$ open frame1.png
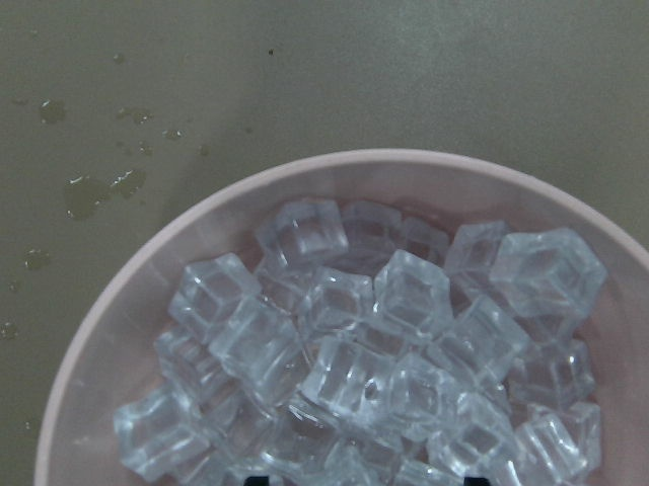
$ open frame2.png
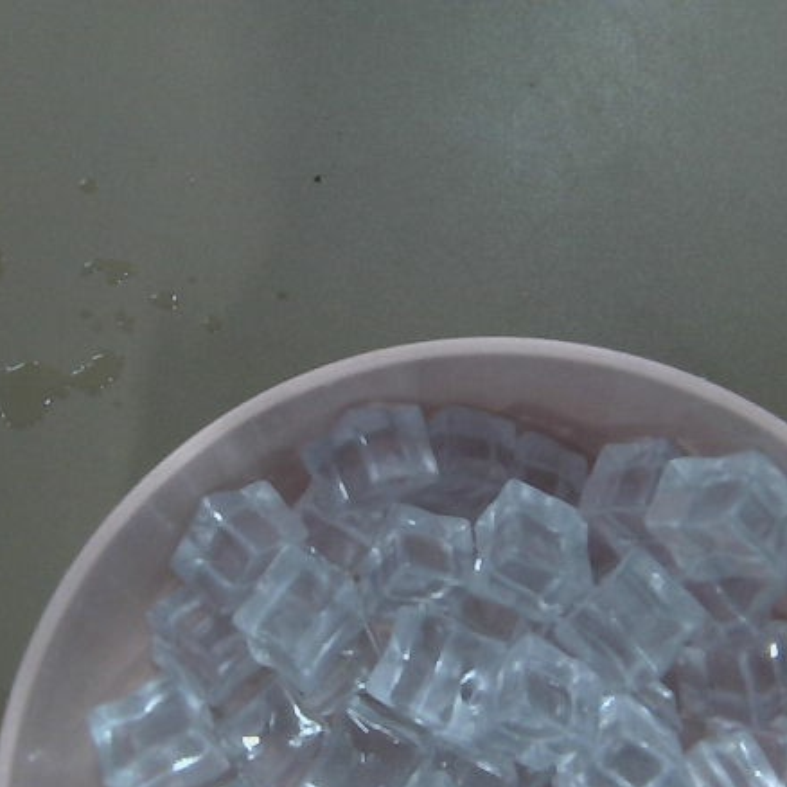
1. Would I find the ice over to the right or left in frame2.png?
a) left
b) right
a)
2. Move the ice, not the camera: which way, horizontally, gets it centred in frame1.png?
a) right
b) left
a)
